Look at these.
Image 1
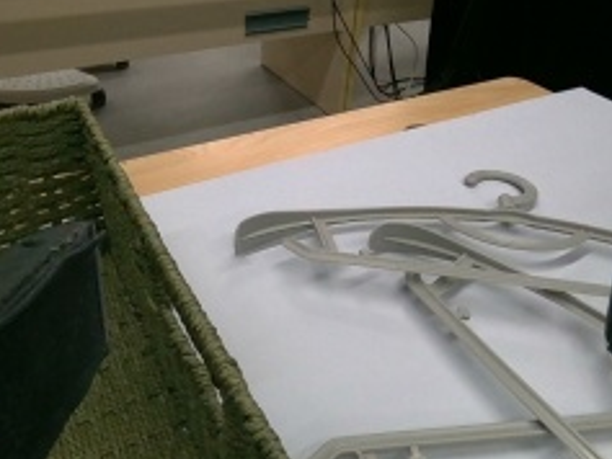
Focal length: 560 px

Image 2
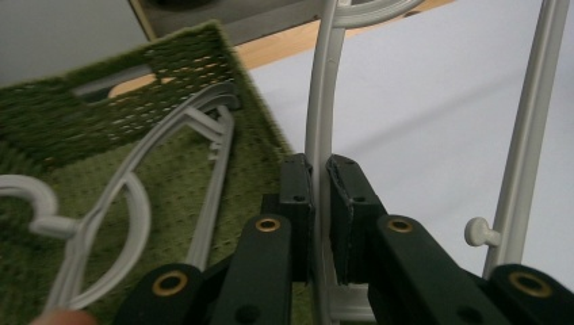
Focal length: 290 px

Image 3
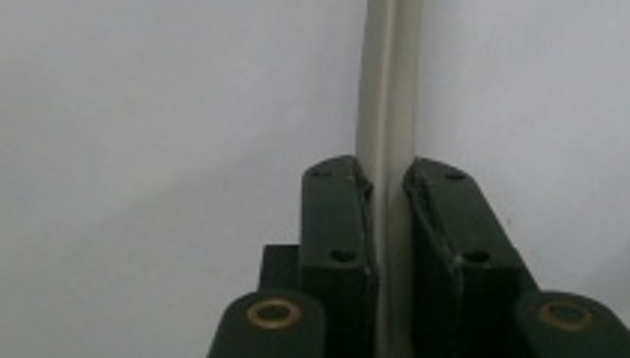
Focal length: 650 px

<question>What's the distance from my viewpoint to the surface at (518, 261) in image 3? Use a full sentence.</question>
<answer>The surface at (518, 261) in image 3 has a depth from the camera of 7.5 cm.</answer>
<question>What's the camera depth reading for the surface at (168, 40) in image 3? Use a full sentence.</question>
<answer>In camera coordinates, the surface at (168, 40) in image 3 has a depth of 12.6 cm.</answer>
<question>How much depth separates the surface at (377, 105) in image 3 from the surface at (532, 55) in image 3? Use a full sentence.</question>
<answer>The depth of the surface at (532, 55) in image 3 exceeds that of the surface at (377, 105) in image 3 by 2.8 cm.</answer>
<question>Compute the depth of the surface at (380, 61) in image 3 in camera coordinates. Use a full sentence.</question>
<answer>The z-distance from the camera to the surface at (380, 61) in image 3 is 9.9 cm.</answer>
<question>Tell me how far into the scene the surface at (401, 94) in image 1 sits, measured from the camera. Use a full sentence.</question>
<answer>The distance between the camera and the surface at (401, 94) in image 1 comes out to 199.8 cm.</answer>
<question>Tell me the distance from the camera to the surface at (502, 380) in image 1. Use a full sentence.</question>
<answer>The depth at the surface at (502, 380) in image 1 is 32.5 cm.</answer>
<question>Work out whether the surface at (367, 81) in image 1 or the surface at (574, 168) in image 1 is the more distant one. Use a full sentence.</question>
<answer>Of the surface at (367, 81) in image 1 and the surface at (574, 168) in image 1, the one sitting further away is the surface at (367, 81) in image 1.</answer>
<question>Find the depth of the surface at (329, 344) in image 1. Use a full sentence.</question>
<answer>The surface at (329, 344) in image 1 appears at a camera distance of 35.5 cm.</answer>
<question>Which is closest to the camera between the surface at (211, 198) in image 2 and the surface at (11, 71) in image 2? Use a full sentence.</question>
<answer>From the camera's viewpoint, the closer of the surface at (211, 198) in image 2 and the surface at (11, 71) in image 2 is the surface at (211, 198) in image 2.</answer>
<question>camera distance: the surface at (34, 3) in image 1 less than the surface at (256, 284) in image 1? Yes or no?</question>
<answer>No</answer>
